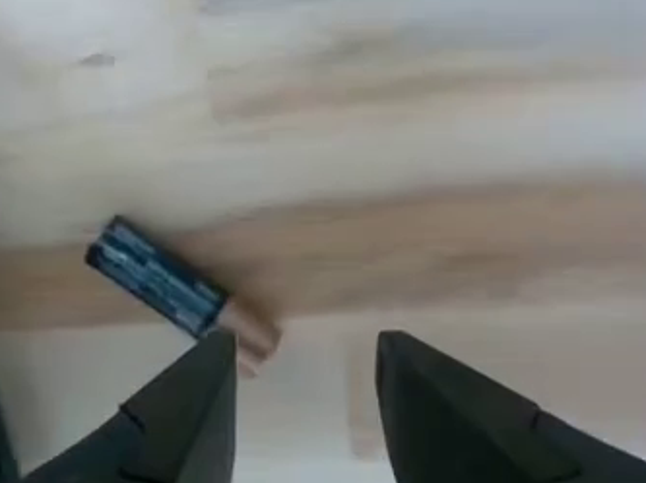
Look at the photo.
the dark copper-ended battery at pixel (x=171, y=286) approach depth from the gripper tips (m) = 0.042
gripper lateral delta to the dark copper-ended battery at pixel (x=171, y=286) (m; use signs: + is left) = +0.028
